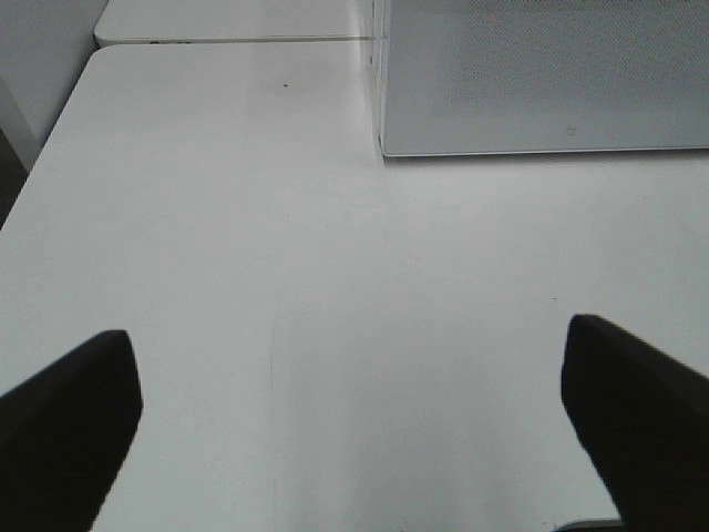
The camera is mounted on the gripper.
The estimated depth of the spot at pixel (x=423, y=308) from the camera is 419 mm.
The camera is separated from the spot at pixel (x=428, y=292) by 430 mm.
In this image, the spot at pixel (x=415, y=399) is behind the spot at pixel (x=619, y=397) by roughly 269 mm.
In this image, the depth of the spot at pixel (x=309, y=272) is roughly 444 mm.
The depth of the spot at pixel (x=531, y=377) is 380 mm.
